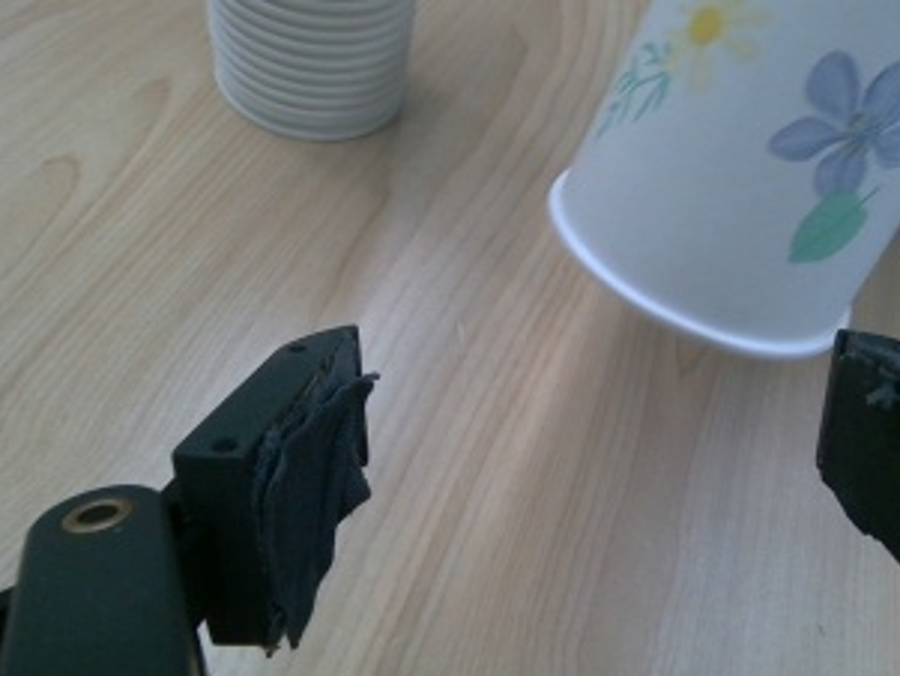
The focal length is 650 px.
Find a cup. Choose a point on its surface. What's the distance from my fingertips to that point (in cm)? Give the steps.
Where the fingertips would meet: at (588, 396), depth ~ 11.2 cm
Cup: at (312, 55), depth ~ 22.0 cm
Ahead = object depth - fingertip depth = 22.0 - 11.2 = 10.8 cm
Right of the fingertips ~ -8.4 cm
Down from the fingertips ~ -11.0 cm
Distance = sqrt(ahead**2 + right**2 + down**2) = sqrt(10.8**2 + (-8.4)**2 + (-11.0)**2) = 17.6 cm
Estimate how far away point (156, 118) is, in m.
0.233
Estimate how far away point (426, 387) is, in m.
0.207
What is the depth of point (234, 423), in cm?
7.3
